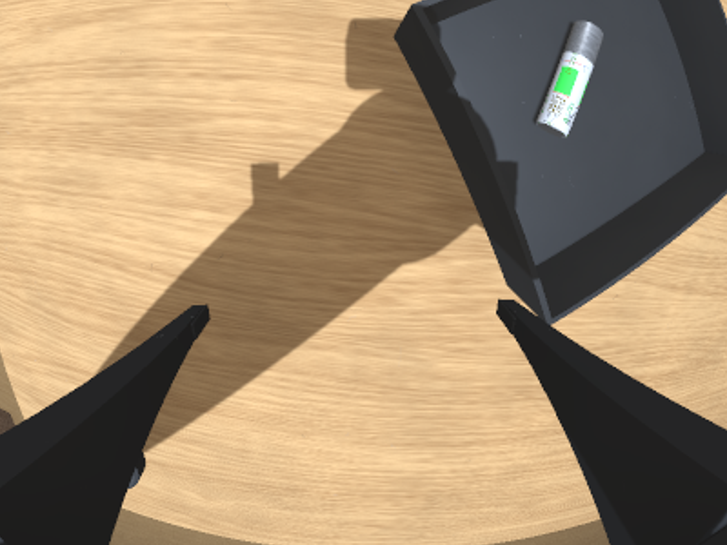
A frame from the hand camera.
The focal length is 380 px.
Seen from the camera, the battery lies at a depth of 16.4 cm.
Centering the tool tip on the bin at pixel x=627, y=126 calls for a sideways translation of 16.9 cm to the right.
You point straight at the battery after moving 11.2 cm to the right and 8.8 cm up.
